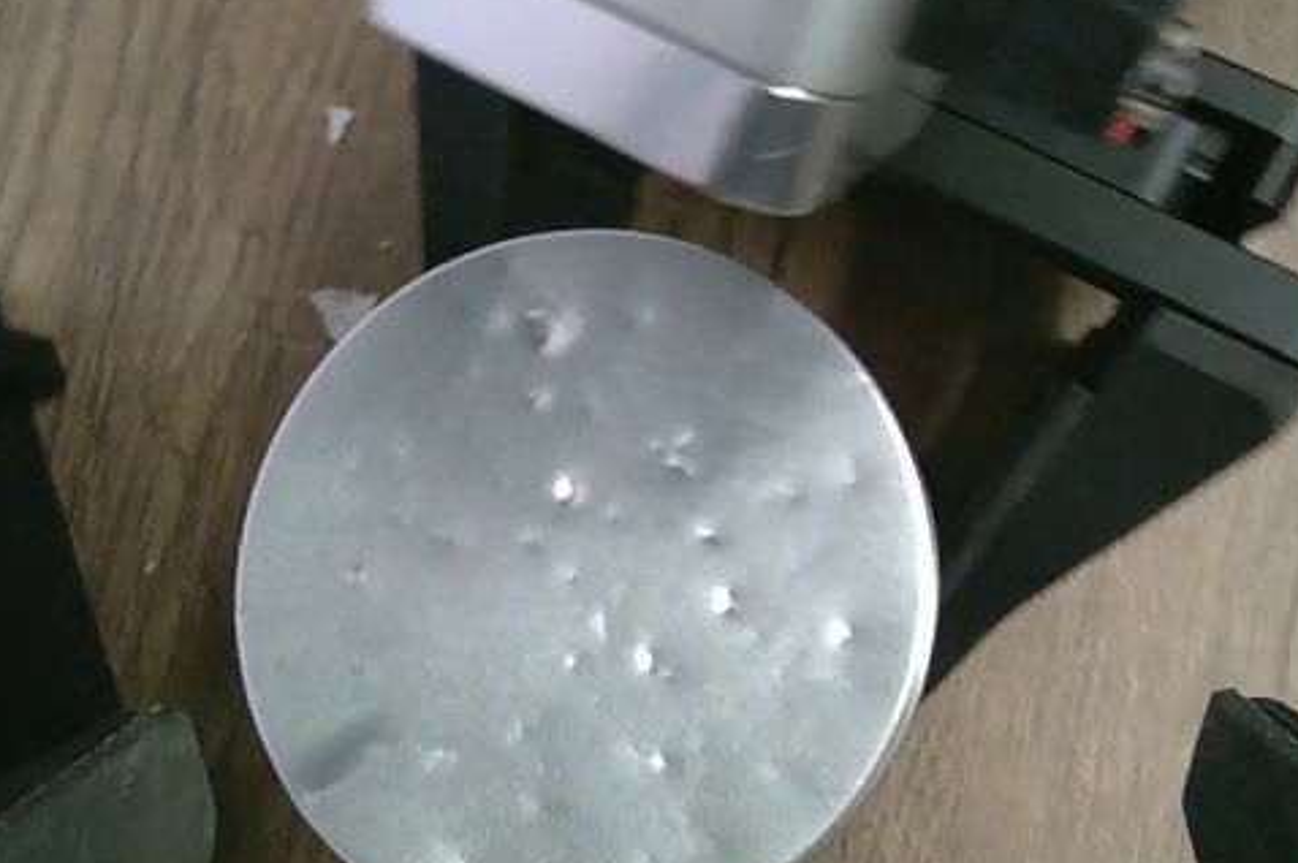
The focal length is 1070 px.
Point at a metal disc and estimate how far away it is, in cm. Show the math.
Location: (587, 587)
Edge pixels: (266, 747), (897, 432)
Size in the image = √((897 − 266)² + (747 − 432)²) = 705 px
Real size ≈ 8.0 cm
Distance from the camera = focal length × real size ÷ size in the image = 1070 × 8.0 ÷ 705 = 12.1 cm
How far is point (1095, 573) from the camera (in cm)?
18.2
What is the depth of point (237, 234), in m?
0.211
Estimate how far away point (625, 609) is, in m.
0.121
